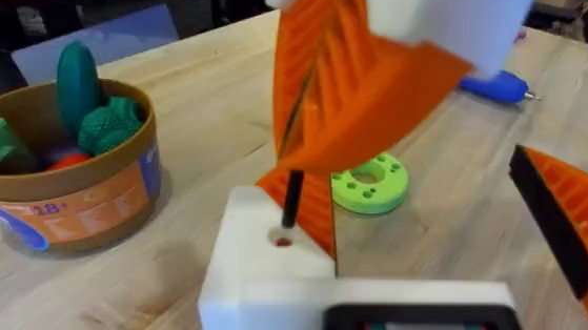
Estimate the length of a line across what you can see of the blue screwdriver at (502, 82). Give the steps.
Physical size ≈ 4.6 cm
Opposite edges: (496, 101), (507, 71)
Size in the image = √((507 − 496)² + (101 − 71)²) = 32 px
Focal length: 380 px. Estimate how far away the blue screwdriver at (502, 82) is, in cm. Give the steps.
Distance from the camera = focal length × physical size / size in the image = 380 × 4.6 / 32 = 54.6 cm
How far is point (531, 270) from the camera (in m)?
0.35
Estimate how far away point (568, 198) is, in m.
0.11
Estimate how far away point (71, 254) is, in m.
0.32
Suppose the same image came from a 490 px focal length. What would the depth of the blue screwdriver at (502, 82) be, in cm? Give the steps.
Distance from the camera = focal length × physical size / size in the image = 490 × 4.6 / 32 = 70.4 cm
